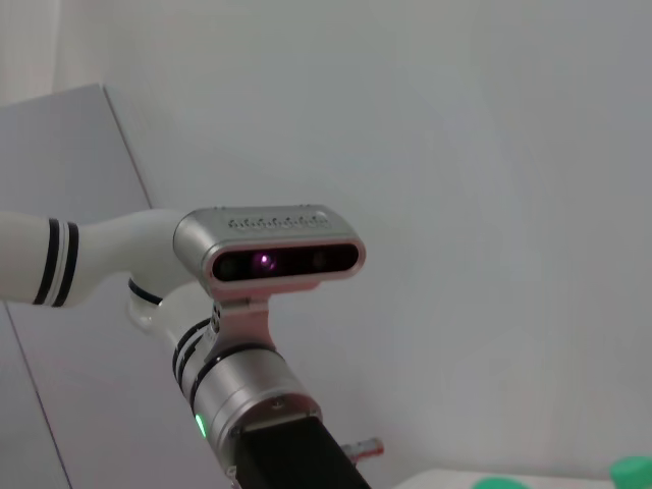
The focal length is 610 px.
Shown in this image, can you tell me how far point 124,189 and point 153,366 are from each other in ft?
1.705

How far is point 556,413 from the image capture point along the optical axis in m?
0.667

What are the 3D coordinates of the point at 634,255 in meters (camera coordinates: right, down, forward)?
(0.265, 0.008, 0.547)

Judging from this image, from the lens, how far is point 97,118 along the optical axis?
5.531 feet

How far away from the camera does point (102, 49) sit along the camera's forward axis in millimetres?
1656

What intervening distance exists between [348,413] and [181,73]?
0.747 meters

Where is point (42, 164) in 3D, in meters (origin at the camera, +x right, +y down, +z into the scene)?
(-0.731, -0.205, 1.567)

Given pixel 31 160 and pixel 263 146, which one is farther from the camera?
pixel 31 160

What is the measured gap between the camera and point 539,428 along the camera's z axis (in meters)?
0.693

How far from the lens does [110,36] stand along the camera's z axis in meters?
1.574

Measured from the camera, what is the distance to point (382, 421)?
0.962 meters

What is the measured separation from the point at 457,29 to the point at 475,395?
43.2 cm

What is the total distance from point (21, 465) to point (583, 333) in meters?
1.113

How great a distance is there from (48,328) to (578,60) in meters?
1.185

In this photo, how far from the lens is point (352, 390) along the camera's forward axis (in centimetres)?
101.4

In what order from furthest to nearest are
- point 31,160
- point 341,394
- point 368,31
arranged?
point 31,160 → point 341,394 → point 368,31

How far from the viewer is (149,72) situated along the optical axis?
141.6 centimetres

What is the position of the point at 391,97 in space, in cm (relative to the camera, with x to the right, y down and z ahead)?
(7.1, -18.0, 74.9)

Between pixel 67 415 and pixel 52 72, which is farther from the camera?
pixel 52 72

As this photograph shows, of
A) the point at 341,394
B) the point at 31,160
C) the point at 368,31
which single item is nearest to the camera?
the point at 368,31

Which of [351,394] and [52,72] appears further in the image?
[52,72]

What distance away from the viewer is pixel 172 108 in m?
1.350

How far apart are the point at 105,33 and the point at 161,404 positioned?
3.109 ft
